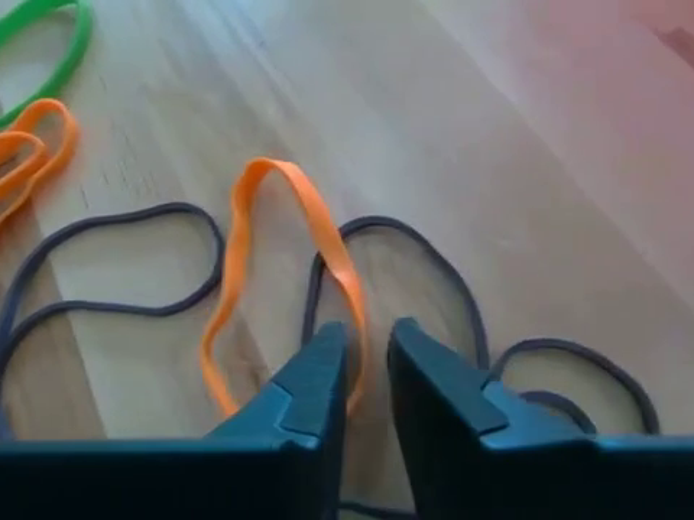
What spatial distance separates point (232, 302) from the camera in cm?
12.0

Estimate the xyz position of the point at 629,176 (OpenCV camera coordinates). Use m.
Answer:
(0.069, -0.020, 0.118)

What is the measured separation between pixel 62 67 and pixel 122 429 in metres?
0.12

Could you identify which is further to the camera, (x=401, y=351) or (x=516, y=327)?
(x=516, y=327)

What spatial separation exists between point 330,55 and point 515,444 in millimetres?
121

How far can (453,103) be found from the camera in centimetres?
13.1

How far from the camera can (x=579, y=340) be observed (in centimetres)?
10.8

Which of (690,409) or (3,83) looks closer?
(690,409)

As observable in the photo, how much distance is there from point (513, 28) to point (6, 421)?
17.5 centimetres

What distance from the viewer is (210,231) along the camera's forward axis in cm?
12.8

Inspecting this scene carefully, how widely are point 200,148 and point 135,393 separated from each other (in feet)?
0.23

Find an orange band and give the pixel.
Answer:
(288, 262)

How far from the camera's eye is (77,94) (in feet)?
0.49

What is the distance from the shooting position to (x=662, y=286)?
0.11m

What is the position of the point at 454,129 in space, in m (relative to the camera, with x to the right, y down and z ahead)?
(0.029, -0.035, 0.128)

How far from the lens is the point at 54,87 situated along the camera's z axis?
15.0 cm

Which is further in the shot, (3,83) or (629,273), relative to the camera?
(3,83)

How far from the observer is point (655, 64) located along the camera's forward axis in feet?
0.42
